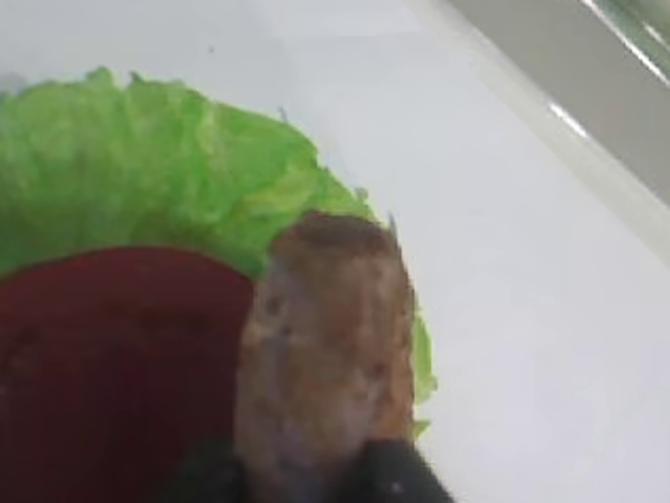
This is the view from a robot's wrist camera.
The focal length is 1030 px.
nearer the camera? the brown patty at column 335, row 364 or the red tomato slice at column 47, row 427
It's the brown patty.
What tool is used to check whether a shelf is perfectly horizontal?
A spirit level
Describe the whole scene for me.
Two dark gripper fingertips hold a brown, mottled piece that looks like a patty seen edge-on. Behind it, a dark red round piece rests on a frilly green leaf. They are on a white surface, with a grey, shiny edge in the upper right corner.
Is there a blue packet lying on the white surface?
No, there is no blue packet in view.
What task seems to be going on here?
Stacking food layers, perhaps for a burger
